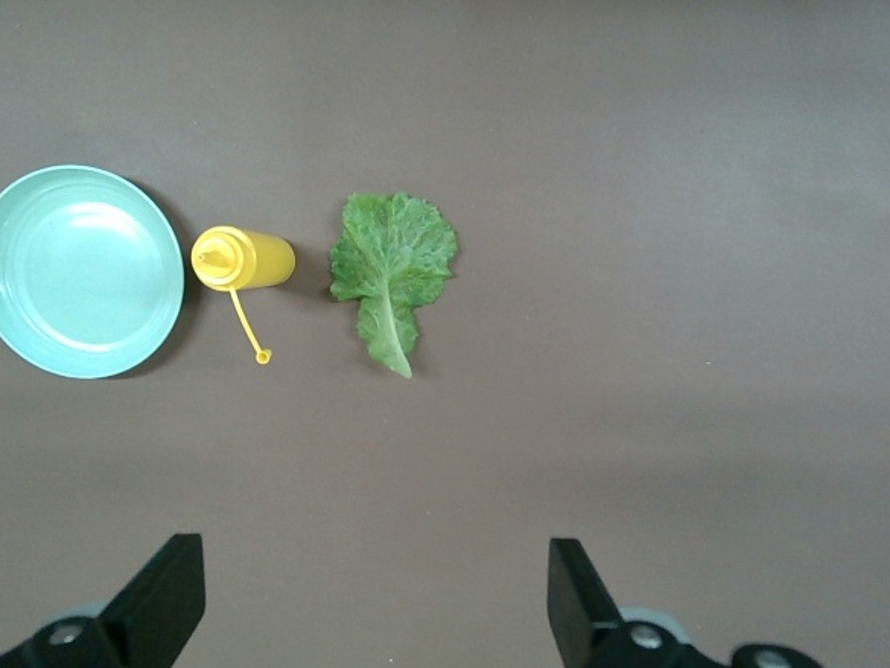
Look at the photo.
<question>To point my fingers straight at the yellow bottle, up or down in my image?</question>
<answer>up</answer>
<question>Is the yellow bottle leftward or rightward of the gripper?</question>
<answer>left</answer>
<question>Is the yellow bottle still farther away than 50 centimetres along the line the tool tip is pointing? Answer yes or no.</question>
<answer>no</answer>
